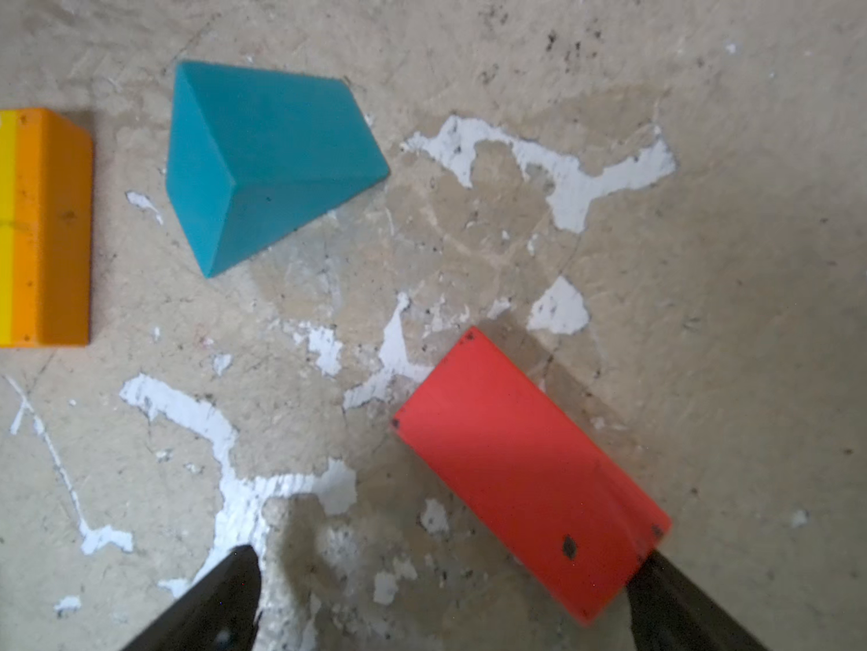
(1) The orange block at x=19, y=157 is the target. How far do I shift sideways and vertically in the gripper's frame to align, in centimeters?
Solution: Go 11 cm left and 8 cm up.
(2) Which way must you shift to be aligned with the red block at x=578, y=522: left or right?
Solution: Right.
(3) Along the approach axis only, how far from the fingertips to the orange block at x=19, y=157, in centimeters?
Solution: Close to 5 cm.
